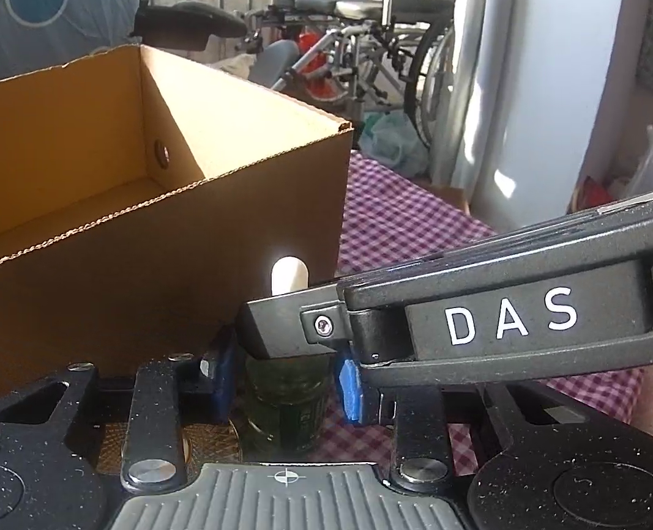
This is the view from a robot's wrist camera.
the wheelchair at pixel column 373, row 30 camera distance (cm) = 102.3
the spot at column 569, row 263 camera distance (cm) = 5.2
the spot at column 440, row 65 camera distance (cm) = 113.9
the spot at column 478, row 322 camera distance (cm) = 6.6
